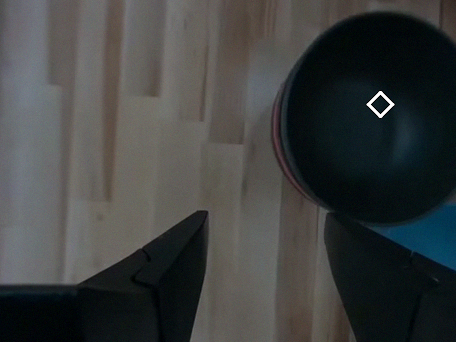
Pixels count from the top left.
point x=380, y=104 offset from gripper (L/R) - 11 cm to the right
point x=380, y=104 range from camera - 28 cm
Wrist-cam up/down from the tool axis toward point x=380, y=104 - Up
